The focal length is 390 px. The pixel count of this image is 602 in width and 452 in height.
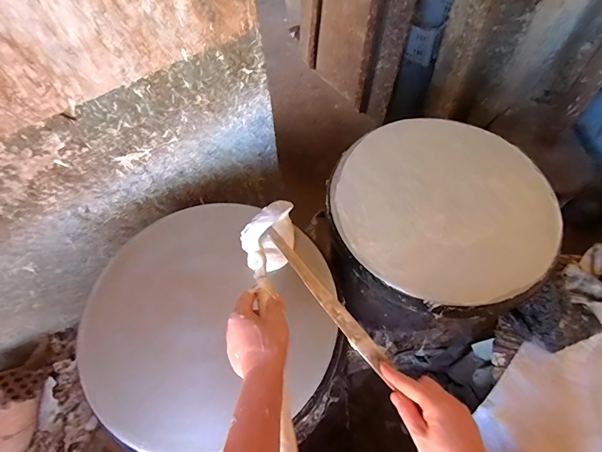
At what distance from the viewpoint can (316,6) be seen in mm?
1955

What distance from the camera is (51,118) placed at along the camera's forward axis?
1.860ft

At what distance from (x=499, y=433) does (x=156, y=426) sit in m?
0.575

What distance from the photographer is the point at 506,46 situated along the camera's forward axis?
4.390ft

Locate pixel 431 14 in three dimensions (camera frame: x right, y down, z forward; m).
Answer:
(0.590, -0.953, 1.760)

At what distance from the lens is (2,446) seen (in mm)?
842

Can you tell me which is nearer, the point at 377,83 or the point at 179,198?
the point at 179,198

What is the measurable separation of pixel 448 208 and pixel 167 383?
52.1 cm

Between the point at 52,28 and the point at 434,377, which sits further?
the point at 434,377

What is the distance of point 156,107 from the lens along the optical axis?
2.133 feet

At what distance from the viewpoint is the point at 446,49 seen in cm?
157.7

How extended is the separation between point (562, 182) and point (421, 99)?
697mm

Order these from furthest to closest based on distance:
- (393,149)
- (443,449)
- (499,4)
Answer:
(499,4) → (393,149) → (443,449)

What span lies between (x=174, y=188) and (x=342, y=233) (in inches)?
14.93

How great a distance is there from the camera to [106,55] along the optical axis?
547 mm

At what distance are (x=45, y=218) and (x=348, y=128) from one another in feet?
5.193

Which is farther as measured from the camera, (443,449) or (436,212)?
(436,212)

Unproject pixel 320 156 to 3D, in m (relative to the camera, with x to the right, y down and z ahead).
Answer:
(0.099, -0.356, 2.001)

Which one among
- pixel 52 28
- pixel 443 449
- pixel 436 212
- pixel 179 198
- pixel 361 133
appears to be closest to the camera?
pixel 443 449

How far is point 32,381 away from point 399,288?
0.830 metres

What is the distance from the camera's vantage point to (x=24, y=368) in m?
0.883

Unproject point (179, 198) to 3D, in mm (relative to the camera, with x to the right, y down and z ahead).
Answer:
(-263, -59, 843)

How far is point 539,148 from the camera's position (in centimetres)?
160.6
